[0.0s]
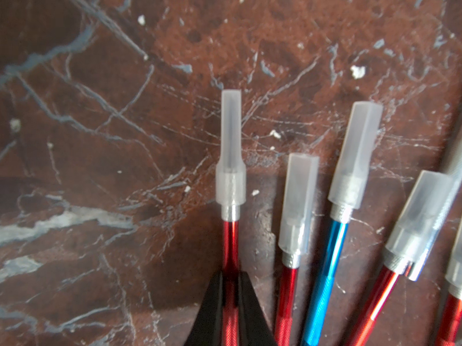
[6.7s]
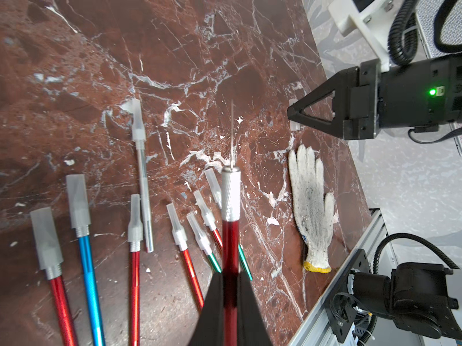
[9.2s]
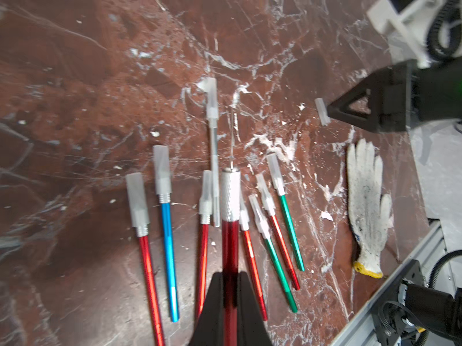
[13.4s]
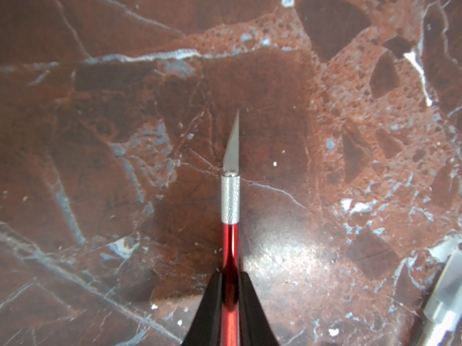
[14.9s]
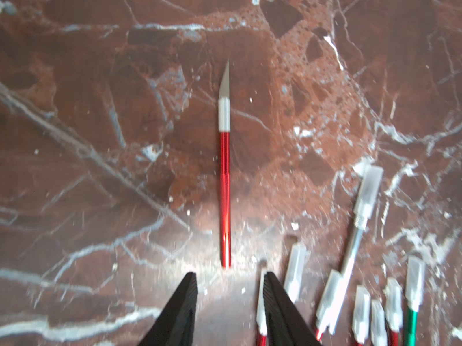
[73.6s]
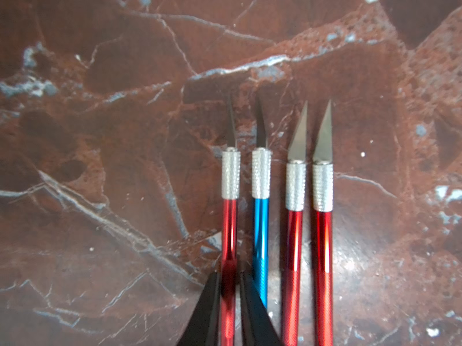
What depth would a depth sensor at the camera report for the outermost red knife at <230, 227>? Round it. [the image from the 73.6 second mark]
9 centimetres
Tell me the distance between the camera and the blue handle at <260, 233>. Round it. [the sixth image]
9 centimetres
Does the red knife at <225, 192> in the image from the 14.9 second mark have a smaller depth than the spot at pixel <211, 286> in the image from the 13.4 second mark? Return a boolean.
false
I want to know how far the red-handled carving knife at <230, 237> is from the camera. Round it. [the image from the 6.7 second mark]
8 centimetres
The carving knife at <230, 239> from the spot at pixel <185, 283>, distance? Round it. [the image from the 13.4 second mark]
3 centimetres
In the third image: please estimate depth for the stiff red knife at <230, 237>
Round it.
8 centimetres
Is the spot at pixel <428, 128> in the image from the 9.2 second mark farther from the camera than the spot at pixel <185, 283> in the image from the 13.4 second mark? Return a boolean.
true
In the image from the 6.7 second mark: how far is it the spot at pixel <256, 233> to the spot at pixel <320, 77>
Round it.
47 centimetres
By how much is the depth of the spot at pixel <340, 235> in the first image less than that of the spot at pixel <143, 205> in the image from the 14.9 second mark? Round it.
5 centimetres
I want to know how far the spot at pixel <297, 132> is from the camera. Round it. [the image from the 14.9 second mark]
15 centimetres
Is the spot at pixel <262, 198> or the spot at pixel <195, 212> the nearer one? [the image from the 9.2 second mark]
the spot at pixel <195, 212>
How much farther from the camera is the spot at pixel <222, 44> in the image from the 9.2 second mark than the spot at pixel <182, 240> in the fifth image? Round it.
9 centimetres
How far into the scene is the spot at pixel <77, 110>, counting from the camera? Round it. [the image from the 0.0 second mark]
7 centimetres
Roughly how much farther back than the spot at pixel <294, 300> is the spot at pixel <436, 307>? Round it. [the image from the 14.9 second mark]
4 centimetres
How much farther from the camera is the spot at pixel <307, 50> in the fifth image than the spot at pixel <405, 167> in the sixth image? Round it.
5 centimetres
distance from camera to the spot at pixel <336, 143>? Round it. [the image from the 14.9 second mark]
16 centimetres
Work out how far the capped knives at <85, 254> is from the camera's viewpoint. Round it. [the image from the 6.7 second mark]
15 centimetres
